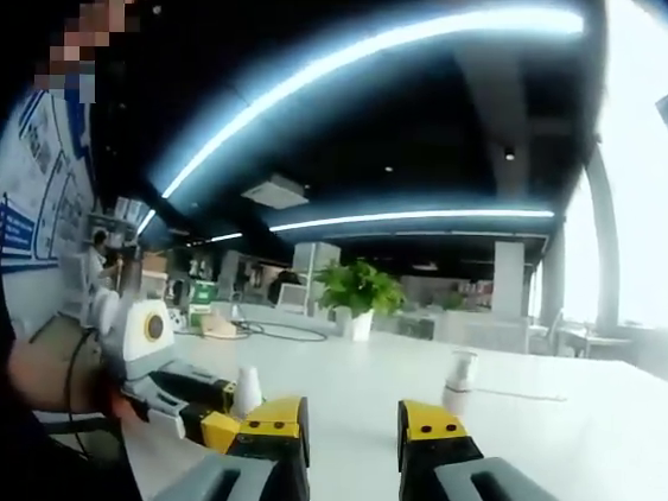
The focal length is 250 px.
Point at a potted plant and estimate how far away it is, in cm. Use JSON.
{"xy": [360, 291], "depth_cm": 93.9}
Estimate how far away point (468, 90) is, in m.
1.610
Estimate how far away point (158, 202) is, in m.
3.871
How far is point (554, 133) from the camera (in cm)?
170.5
